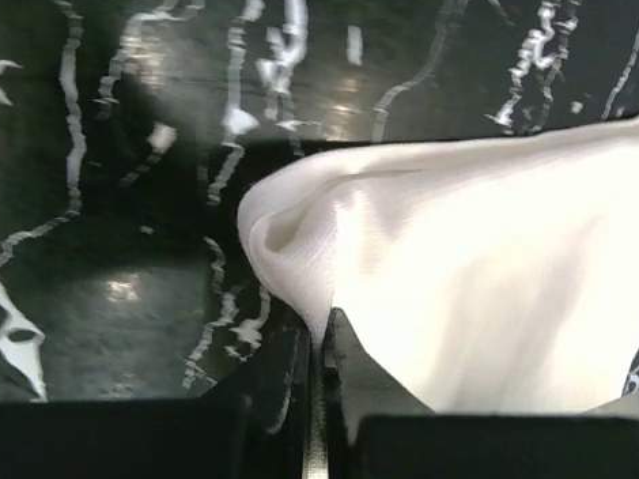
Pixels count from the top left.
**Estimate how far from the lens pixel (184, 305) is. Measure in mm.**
162 millimeters

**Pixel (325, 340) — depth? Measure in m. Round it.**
0.11 meters

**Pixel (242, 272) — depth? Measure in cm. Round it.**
17 centimeters

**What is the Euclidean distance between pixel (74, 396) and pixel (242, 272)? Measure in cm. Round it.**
6 centimeters

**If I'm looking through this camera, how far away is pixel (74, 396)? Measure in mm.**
158 millimeters

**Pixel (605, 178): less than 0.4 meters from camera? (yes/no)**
yes

